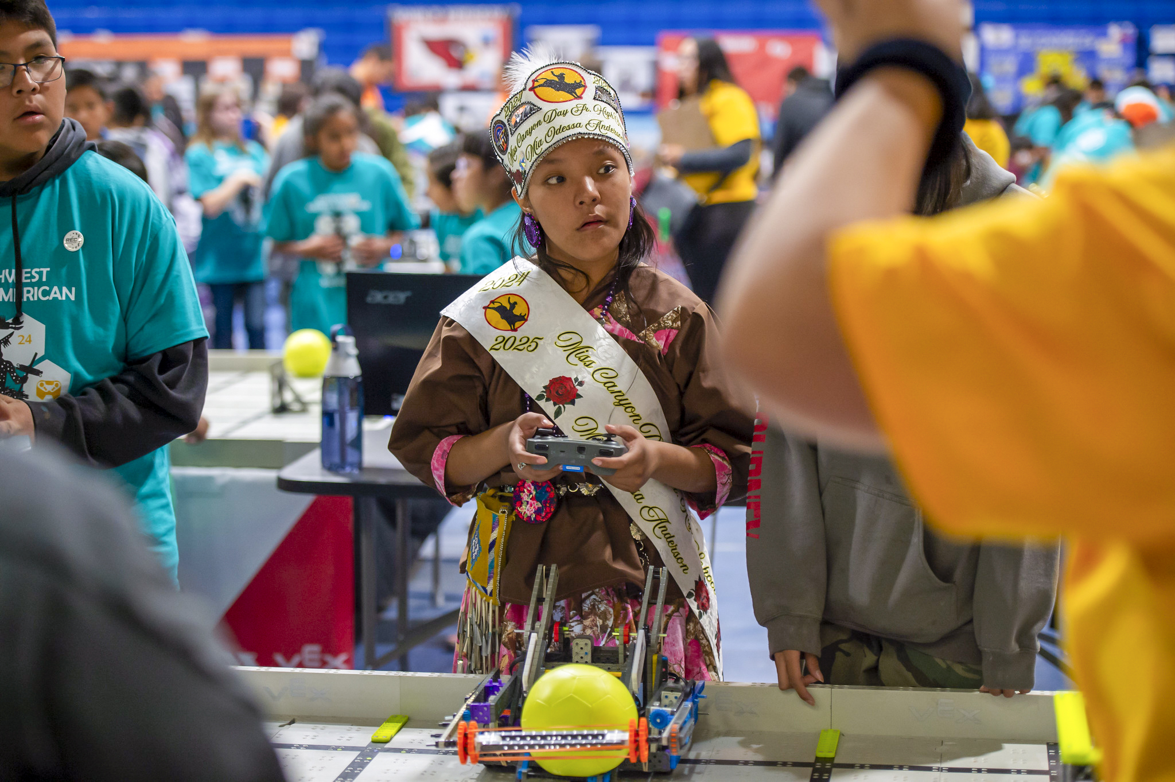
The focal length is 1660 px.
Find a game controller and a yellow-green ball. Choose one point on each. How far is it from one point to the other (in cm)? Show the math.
Game controller: pixel (575, 451), depth ≈ 227.4 cm
Yellow-green ball: pixel (579, 712), depth ≈ 205.1 cm
Gap in the image plane ≈ 31.3 cm
Depth gap = 227.4 - 205.1 = 22.3 cm
Total distance = √(gap in the image plane² + depth gap²) = √(31.3² + 22.3²) = 38.4 cm
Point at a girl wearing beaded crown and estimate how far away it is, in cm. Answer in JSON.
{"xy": [577, 384], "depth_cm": 254.5}
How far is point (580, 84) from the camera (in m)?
2.592
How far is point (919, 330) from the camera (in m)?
1.304
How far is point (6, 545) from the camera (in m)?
1.223
